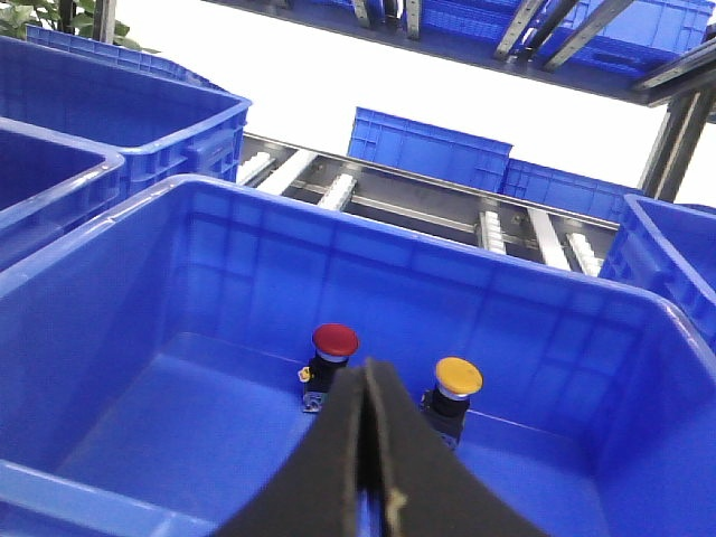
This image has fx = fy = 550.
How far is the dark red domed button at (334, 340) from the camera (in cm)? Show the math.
Actual size: about 3.7 cm
Opposite edges: (313, 340), (358, 340)
Apparent size = 358 - 313 = 45 px
Distance from the camera = focal length * actual size / apparent size = 550 * 3.7 / 45 = 45.2 cm
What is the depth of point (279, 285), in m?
0.498
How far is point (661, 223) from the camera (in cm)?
74.8
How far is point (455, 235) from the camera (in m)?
1.137
